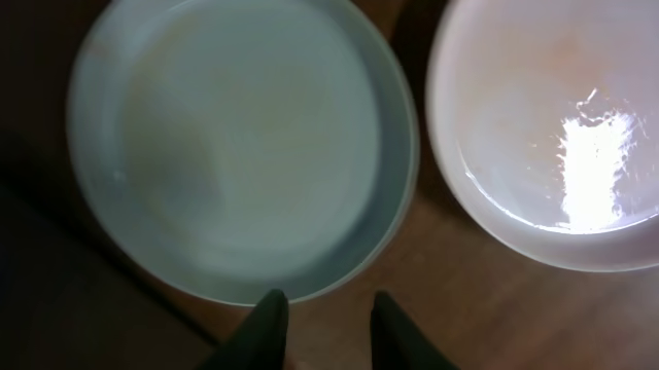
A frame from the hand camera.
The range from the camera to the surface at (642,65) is 177mm.
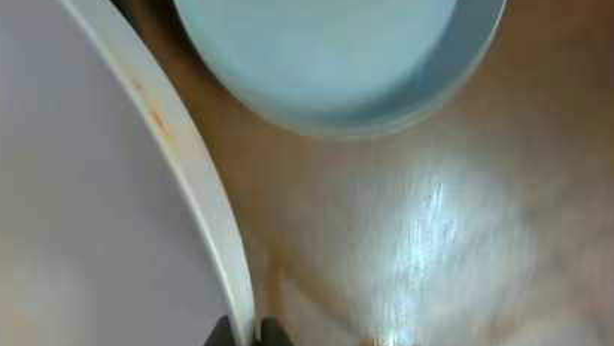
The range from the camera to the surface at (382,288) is 305mm.
